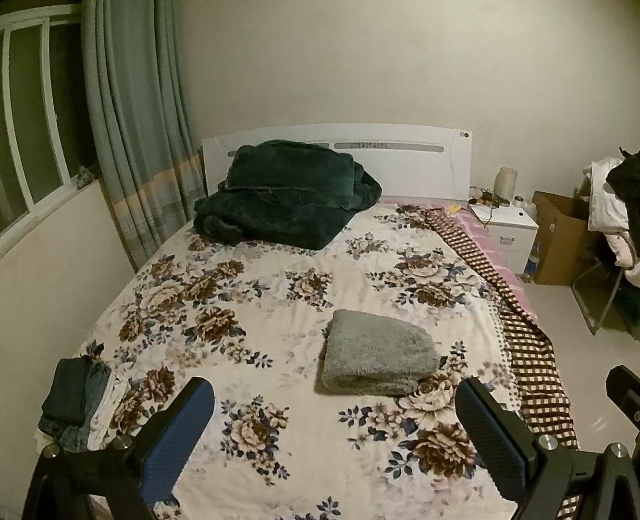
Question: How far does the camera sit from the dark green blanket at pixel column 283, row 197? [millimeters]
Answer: about 1389 millimeters

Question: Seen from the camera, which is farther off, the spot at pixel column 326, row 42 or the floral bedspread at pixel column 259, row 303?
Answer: the spot at pixel column 326, row 42

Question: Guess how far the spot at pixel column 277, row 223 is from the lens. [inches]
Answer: about 52.2 inches

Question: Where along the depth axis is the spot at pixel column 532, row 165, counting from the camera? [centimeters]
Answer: about 162.6 centimeters

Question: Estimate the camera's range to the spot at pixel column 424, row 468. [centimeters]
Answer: about 50.8 centimeters

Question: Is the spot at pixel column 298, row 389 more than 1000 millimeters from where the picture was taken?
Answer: no

